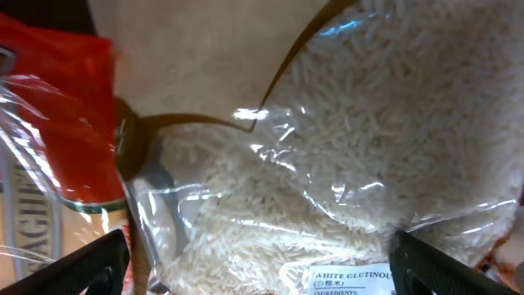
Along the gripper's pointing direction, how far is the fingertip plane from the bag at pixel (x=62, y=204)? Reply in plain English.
The forward distance from the fingertips along the tool axis to the bag at pixel (x=62, y=204) is 0.3 in.
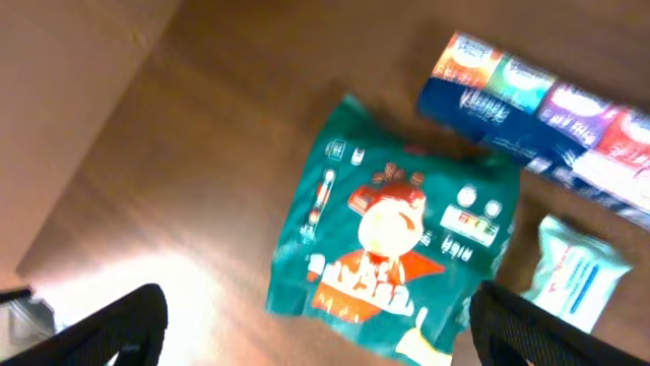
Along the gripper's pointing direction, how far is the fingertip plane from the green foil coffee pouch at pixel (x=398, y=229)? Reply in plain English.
The forward distance from the fingertips along the tool axis to the green foil coffee pouch at pixel (x=398, y=229) is 6.9 in.
